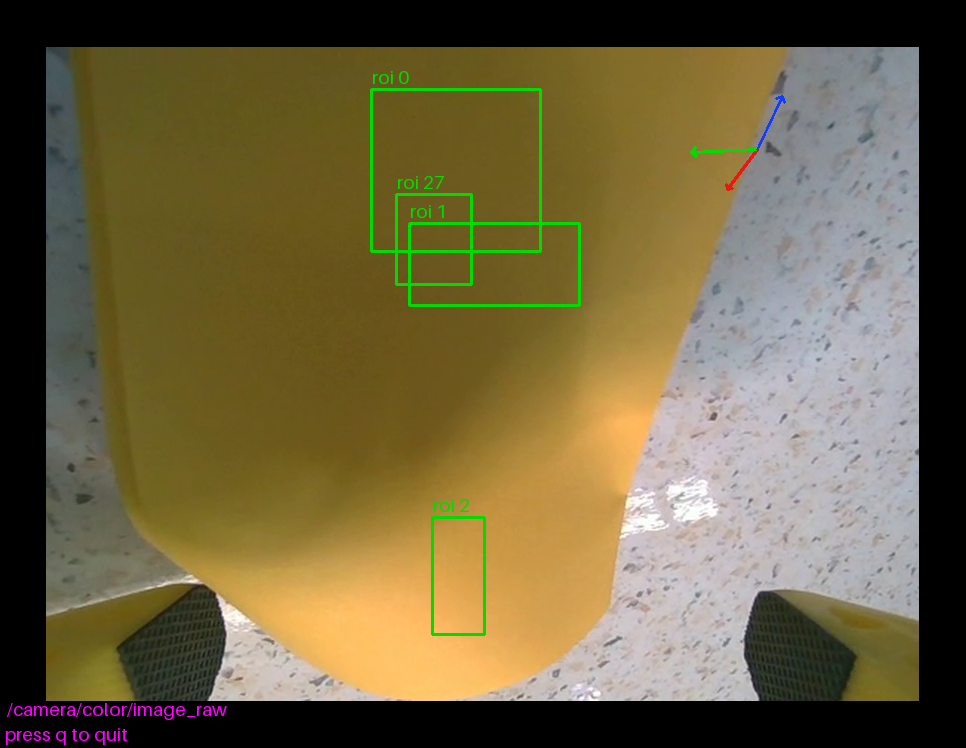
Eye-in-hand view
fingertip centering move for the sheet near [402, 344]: 1.2 centimeters left, 4.3 centimeters up.
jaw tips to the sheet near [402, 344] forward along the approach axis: 0.8 centimeters.
